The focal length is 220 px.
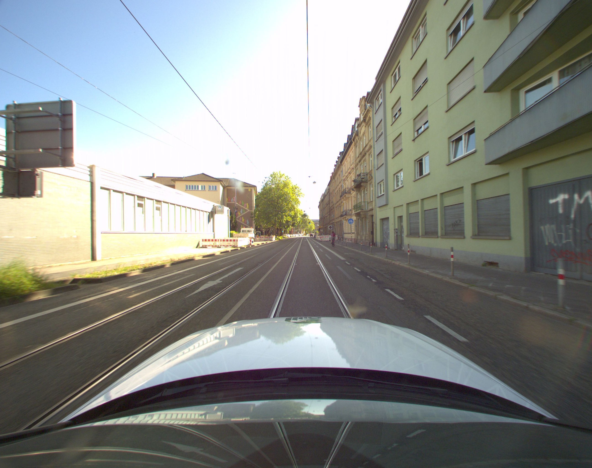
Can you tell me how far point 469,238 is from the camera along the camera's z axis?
10095 mm

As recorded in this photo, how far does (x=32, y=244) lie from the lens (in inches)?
402

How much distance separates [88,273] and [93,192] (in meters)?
7.06

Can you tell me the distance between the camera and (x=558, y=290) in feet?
17.8

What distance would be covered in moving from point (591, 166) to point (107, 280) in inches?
603

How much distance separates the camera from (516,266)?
7866 mm

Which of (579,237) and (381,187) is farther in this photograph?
(381,187)

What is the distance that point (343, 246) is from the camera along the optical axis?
26307mm

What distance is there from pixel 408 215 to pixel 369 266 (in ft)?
25.5

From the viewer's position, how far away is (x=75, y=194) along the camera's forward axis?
39.9 feet

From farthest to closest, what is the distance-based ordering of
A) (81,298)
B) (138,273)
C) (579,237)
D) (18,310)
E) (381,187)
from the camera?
(381,187)
(138,273)
(579,237)
(81,298)
(18,310)

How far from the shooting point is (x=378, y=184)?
71.2 ft

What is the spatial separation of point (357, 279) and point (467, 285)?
3.08m

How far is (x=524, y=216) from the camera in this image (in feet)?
25.0

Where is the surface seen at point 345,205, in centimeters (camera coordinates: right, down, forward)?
(815, -481, 3939)

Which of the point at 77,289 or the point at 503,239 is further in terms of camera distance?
the point at 503,239

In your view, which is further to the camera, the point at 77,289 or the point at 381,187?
the point at 381,187

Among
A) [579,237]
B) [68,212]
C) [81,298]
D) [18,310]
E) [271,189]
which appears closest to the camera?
[18,310]

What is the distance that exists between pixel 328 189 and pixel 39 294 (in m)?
61.1

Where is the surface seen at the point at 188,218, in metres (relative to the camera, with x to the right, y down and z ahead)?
(-12.15, -1.58, 24.19)

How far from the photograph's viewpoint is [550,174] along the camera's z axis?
6885 millimetres

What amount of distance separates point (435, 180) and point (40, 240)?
20402 millimetres

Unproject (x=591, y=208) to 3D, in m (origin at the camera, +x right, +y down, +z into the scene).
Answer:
(7.79, -0.64, 5.91)
